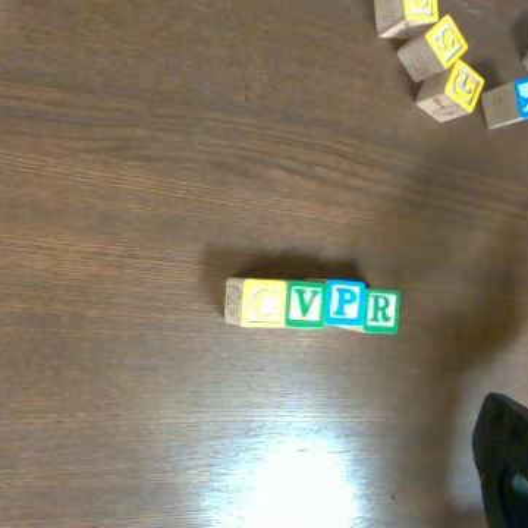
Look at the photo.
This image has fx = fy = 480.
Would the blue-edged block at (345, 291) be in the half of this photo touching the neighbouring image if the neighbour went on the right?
Yes.

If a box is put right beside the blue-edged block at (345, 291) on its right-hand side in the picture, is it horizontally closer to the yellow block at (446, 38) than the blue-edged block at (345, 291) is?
Yes.

